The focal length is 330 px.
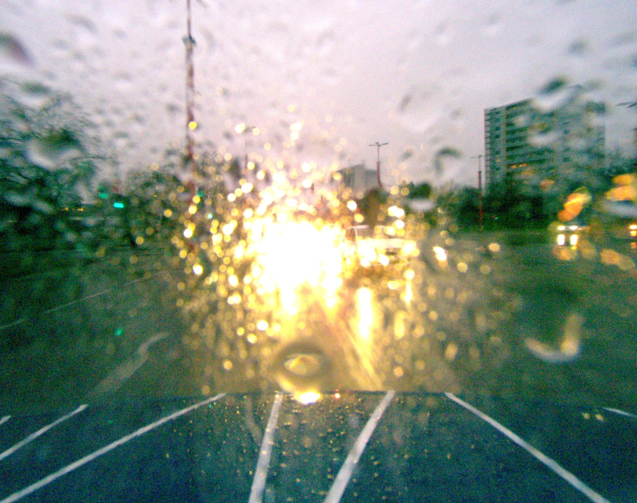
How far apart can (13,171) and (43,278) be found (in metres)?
22.8

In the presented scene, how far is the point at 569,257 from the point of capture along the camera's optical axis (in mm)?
14941

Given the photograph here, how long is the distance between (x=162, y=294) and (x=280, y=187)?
89.9ft

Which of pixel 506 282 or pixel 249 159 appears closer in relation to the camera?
pixel 506 282

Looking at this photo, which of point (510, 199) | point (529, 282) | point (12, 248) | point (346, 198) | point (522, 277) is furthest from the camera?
point (510, 199)

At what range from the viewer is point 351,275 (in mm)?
12148

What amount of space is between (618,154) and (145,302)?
110790mm

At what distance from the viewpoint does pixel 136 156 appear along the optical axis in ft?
37.8

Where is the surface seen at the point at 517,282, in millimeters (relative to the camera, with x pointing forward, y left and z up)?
(9430, -5157, -763)

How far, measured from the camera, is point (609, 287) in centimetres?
876

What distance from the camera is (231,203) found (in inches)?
2148

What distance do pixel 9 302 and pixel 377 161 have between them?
142 feet

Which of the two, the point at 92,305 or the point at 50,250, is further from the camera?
the point at 50,250

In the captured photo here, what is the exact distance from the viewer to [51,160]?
33.0m

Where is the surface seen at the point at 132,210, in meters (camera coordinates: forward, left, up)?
(40.38, 24.61, 5.39)

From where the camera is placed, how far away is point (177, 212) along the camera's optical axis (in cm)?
4276

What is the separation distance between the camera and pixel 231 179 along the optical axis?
44.6 m

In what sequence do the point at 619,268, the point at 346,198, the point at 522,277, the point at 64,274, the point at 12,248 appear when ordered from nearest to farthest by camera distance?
the point at 522,277
the point at 64,274
the point at 619,268
the point at 12,248
the point at 346,198

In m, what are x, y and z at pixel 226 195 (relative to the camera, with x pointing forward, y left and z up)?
(45.58, 13.41, 8.06)

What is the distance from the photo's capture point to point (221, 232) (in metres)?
46.6

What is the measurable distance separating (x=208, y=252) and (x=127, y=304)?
13053 mm

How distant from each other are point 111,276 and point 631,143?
143 ft

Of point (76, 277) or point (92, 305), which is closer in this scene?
point (92, 305)
